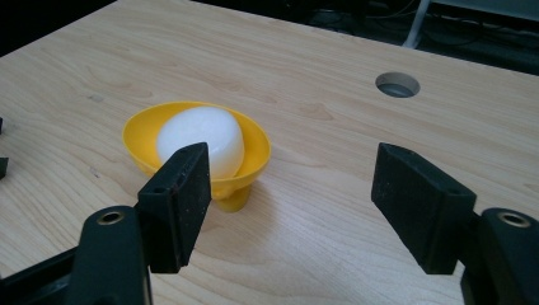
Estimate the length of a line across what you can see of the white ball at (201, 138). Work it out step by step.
True span: about 6.4 cm
Endpoints: (163, 127), (243, 152)
Span in the image = sqrt((243 - 163)^2 + (152 - 127)^2) = 84 px
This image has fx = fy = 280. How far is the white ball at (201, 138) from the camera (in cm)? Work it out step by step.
Depth = focal length * true span / span in the image = 280 * 6.4 / 84 = 21.3 cm
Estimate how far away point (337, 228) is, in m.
0.218
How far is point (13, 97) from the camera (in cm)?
36.2
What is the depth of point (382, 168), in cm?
9.6
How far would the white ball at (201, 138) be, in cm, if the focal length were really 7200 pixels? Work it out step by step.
Depth = focal length * true span / span in the image = 7200 * 6.4 / 84 = 548.6 cm
